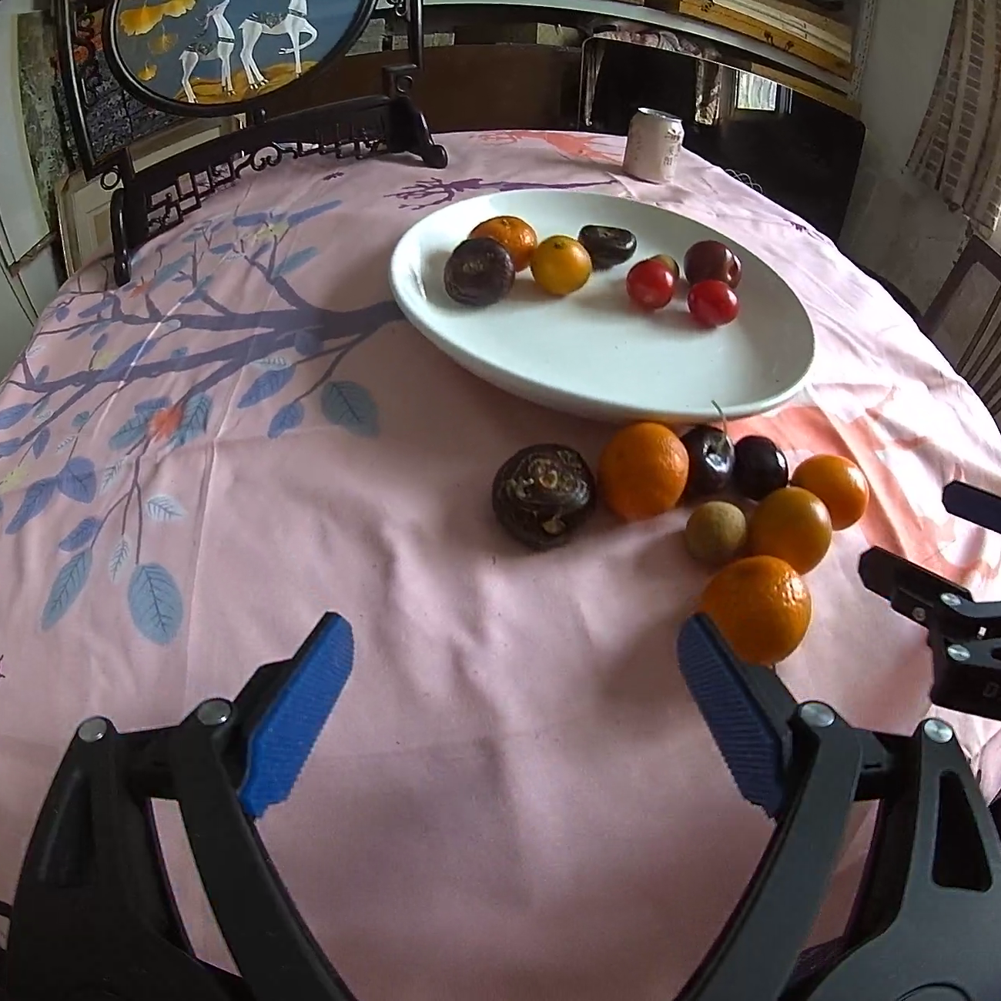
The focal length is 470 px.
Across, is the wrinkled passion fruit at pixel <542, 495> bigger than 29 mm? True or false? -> True
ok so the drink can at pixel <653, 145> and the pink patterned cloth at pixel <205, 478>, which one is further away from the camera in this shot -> Probably the drink can.
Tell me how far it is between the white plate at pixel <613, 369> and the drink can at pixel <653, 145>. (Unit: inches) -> Approximately 15.6 in.
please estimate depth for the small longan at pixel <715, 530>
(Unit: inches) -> It's 6.5 in away.
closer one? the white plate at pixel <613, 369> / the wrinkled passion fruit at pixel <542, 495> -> That's the wrinkled passion fruit.
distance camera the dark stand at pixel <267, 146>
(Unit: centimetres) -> 36.9 cm, roughly.
